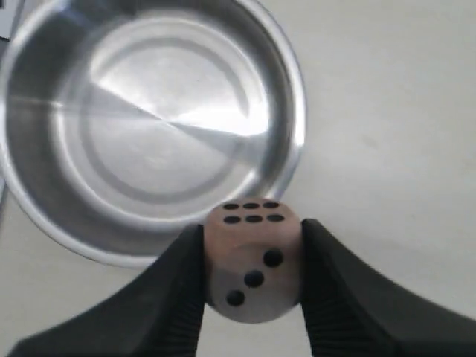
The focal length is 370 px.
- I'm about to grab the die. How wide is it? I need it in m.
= 0.027
